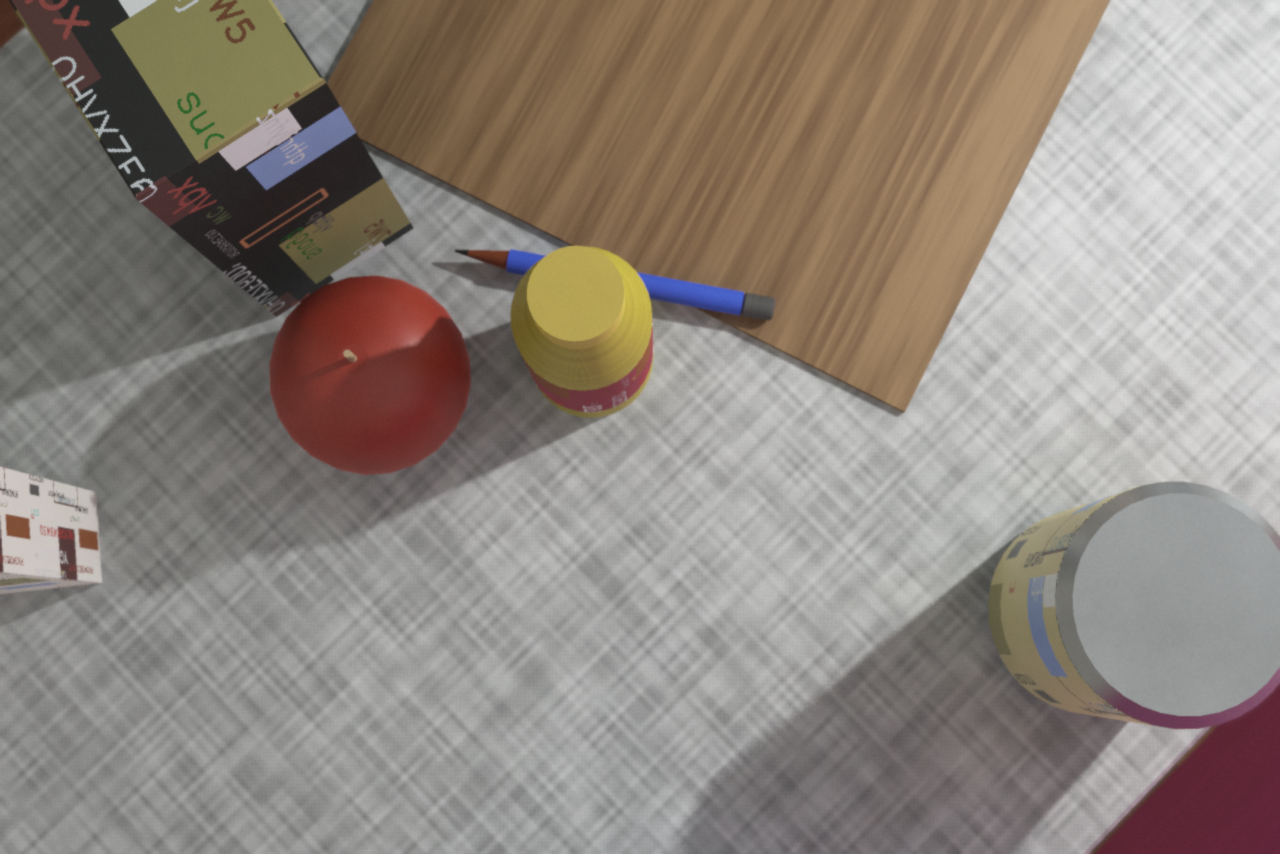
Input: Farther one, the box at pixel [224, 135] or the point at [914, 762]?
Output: the point at [914, 762]
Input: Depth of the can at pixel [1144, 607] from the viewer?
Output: 47.6 centimeters
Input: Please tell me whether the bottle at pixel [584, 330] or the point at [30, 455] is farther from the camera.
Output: the point at [30, 455]
